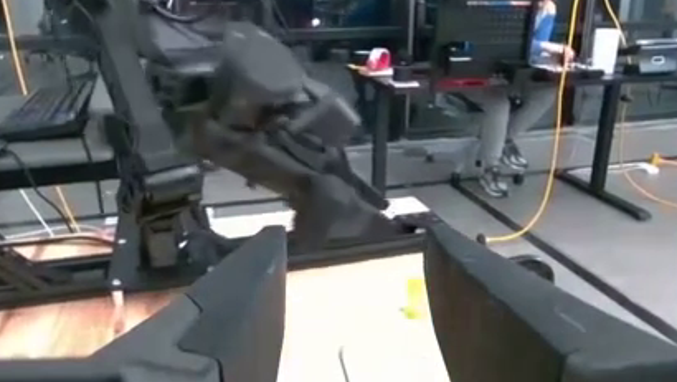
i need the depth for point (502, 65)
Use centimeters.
236.2cm

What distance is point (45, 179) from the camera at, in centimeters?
88.9cm

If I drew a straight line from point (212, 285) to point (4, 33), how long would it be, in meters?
3.838m

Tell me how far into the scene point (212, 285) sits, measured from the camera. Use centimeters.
7.8cm

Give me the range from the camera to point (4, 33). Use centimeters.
316.2cm

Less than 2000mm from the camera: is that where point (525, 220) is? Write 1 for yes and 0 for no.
0

